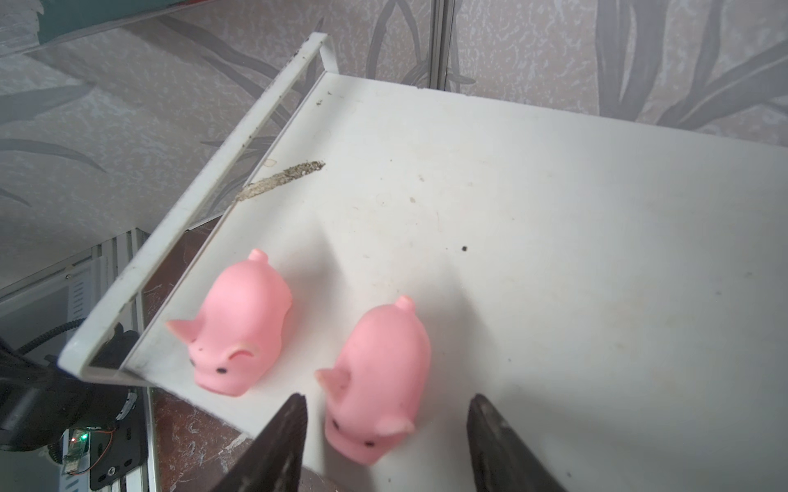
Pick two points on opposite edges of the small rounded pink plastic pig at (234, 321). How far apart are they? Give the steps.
True size ≈ 3.4 cm
Edges: (208, 293), (272, 364)
Apparent size = √((272 − 208)² + (364 − 293)²) = 96 px
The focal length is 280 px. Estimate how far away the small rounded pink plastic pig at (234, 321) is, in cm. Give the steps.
Depth = focal length × true size ÷ apparent size = 280 × 3.4 ÷ 96 = 9.9 cm
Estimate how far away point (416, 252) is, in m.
0.130
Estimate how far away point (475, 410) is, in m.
0.084
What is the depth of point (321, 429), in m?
0.101
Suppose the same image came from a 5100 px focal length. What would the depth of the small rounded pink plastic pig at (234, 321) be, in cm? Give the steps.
Depth = focal length × true size ÷ apparent size = 5100 × 3.4 ÷ 96 = 180.6 cm
